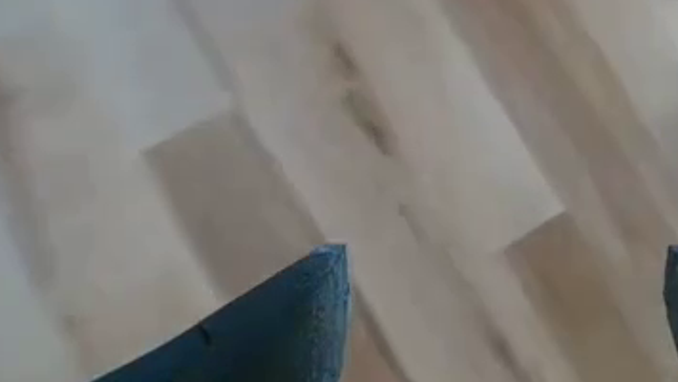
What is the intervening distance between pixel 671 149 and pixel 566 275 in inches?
2.87

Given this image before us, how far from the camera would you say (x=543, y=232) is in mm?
240

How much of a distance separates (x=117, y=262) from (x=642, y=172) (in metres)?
0.21

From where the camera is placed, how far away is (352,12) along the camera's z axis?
0.26 metres

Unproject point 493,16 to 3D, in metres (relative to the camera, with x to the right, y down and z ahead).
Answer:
(0.066, -0.075, 0.255)

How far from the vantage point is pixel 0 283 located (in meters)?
0.24

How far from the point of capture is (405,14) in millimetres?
255

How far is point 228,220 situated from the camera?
0.24 meters

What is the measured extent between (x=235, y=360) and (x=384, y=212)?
17.5cm

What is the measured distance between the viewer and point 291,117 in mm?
248

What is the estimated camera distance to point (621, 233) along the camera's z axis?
23.9cm

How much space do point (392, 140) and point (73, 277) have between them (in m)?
0.12

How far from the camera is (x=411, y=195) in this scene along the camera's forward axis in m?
0.24

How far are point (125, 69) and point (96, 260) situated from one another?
7.2 centimetres

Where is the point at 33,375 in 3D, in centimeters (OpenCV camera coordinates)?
(-10.2, 6.2, 23.4)

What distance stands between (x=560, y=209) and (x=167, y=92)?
0.527 feet

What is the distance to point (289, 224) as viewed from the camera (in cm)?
24.2

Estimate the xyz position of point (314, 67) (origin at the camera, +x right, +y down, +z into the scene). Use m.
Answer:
(-0.009, -0.049, 0.251)
